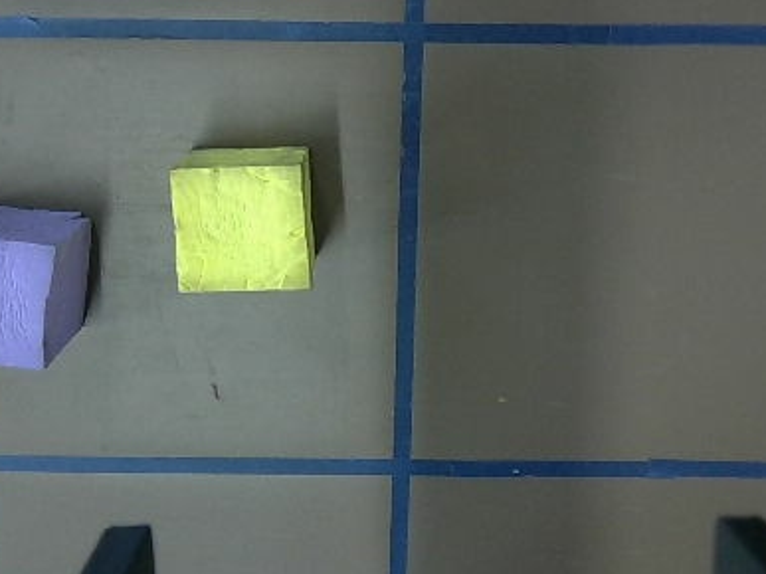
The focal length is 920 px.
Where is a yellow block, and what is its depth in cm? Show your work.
Location: (240, 226)
Edges: (174, 222), (312, 218)
Span in the image = √((312 − 174)² + (222 − 218)²) = 138 px
Real span ≈ 6.4 cm
Distance = focal length × real span / span in the image = 920 × 6.4 / 138 = 42.7 cm
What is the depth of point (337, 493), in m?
0.515
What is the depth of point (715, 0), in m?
0.456
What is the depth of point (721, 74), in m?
0.463
